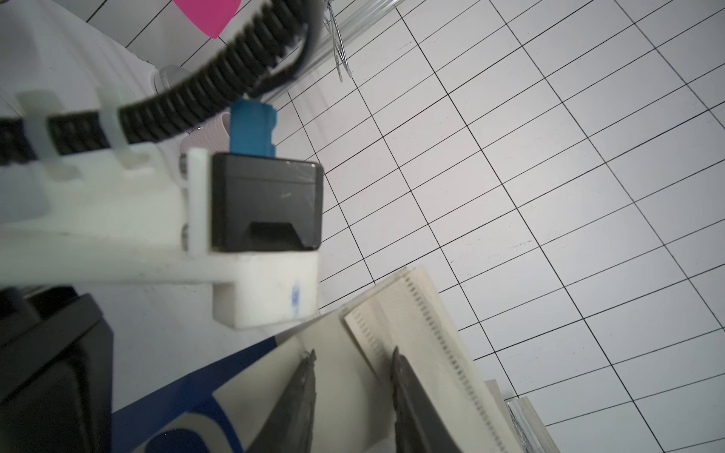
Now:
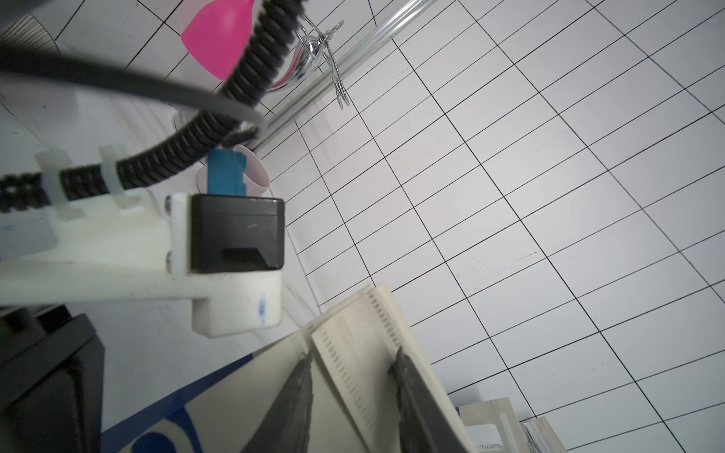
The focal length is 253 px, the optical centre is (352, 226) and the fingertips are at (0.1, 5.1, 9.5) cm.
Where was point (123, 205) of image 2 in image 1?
[128, 164]
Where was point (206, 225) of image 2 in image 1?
[230, 191]
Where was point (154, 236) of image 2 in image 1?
[166, 204]
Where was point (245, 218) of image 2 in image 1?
[277, 185]
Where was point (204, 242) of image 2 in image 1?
[229, 214]
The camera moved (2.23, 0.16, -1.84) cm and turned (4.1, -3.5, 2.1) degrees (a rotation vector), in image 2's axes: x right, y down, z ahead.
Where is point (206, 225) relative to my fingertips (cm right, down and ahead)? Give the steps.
In image 1: (230, 191)
Lens distortion: small
Without the rotation = (230, 191) rotated by (-4.1, 3.5, -2.1) degrees = (248, 214)
Shift in x = 248 - 206 = 42 px
Pixels from centre = 248 - 352 = -104 px
Depth = (focal length * move right - pixels from centre * move ahead) / shift = (253 * 2.23 - (-104) * (-1.84)) / 42 = (564.19 - 191.36) / 42 = 372.83 / 42 = 8.9 cm
Right of the camera = (x - centre x) * depth / focal length = (206 - 352) * 8.9 / 253 = -5.1 cm
Down from the camera = (y - centre y) * depth / focal length = (225 - 226) * 8.9 / 253 = 0.0 cm
From the fingertips = (right, down, depth) - fingertips = (-5.1, 0.0, 8.9) - (0.1, 5.1, 9.5) = (-5.2, -5.1, -0.6) cm
Between the fingers? no
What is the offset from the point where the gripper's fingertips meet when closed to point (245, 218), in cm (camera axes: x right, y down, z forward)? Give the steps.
In image 1: (277, 185)
Lens distortion: small
Without the rotation = (277, 185) rotated by (-4.1, 3.5, -2.1) degrees = (293, 206)
Shift in x = 293 - 245 = 48 px
Pixels from centre = 293 - 352 = -59 px
Depth = (focal length * move right - pixels from centre * move ahead) / shift = (253 * 2.23 - (-59) * (-1.84)) / 48 = (564.19 - 108.56) / 48 = 455.63 / 48 = 9.5 cm
Right of the camera = (x - centre x) * depth / focal length = (245 - 352) * 9.5 / 253 = -4.0 cm
Down from the camera = (y - centre y) * depth / focal length = (218 - 226) * 9.5 / 253 = -0.3 cm
From the fingertips = (right, down, depth) - fingertips = (-4.0, -0.3, 9.5) - (0.1, 5.1, 9.5) = (-4.1, -5.4, 0.0) cm
Between the fingers? no
